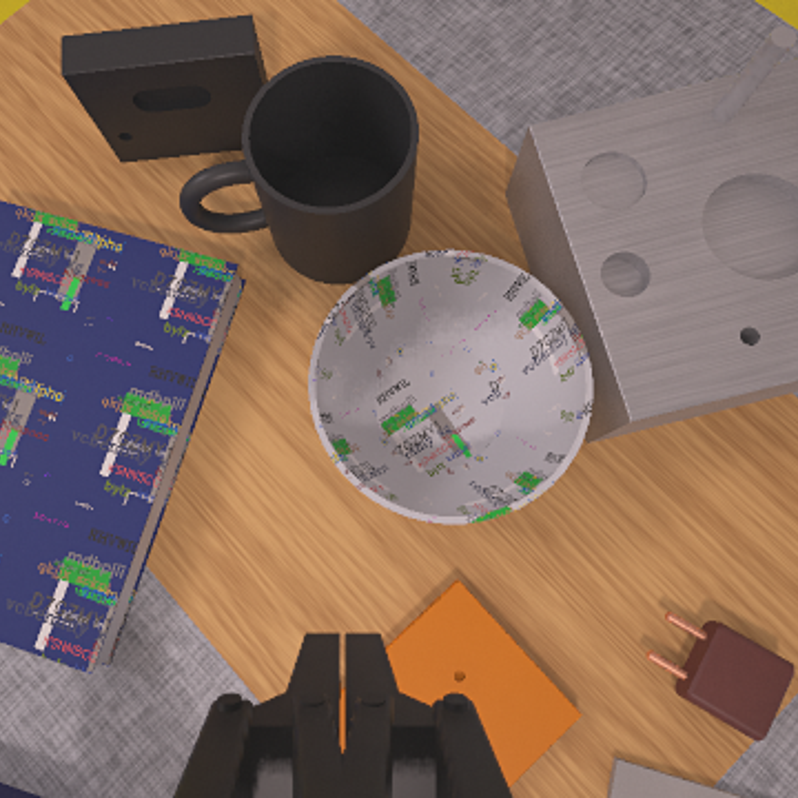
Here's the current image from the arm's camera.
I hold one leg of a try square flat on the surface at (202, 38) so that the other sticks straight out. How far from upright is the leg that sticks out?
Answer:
about 0°
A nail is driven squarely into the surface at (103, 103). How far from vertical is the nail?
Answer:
about 90°
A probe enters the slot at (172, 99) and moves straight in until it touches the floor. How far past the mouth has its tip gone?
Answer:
about 0.2 in
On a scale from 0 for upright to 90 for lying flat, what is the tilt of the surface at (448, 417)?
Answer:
about 90°
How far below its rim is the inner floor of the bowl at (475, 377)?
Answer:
about 1.9 in
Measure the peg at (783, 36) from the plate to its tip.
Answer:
about 1.8 in
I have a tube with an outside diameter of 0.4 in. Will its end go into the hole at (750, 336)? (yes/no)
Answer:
no
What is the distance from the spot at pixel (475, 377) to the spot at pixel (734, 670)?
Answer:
about 6.6 in
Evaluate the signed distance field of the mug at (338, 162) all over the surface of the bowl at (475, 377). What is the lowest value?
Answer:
about 0.7 in
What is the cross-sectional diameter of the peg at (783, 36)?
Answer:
about 0.4 in
